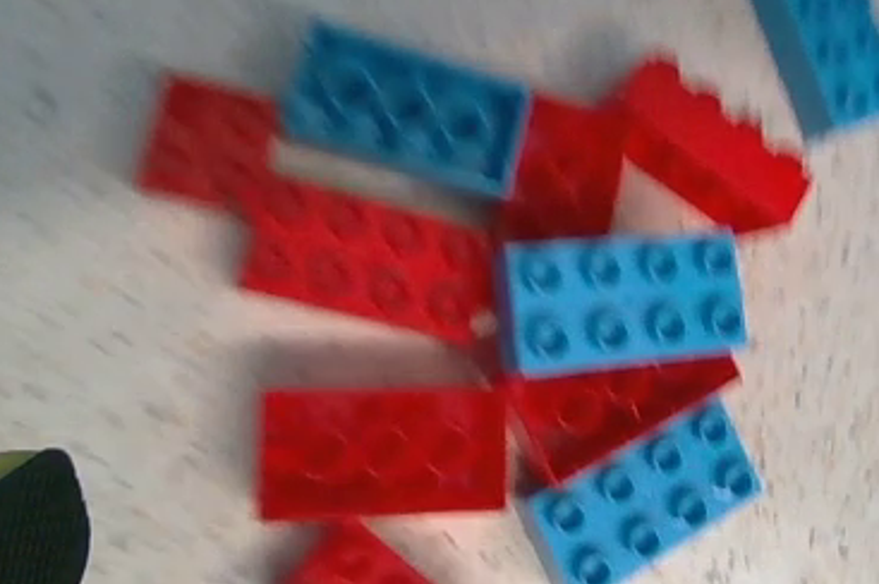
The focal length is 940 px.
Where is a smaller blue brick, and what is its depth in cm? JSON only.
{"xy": [635, 508], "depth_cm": 25.4}
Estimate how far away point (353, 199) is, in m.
0.251
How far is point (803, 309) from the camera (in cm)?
30.2
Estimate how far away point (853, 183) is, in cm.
31.6
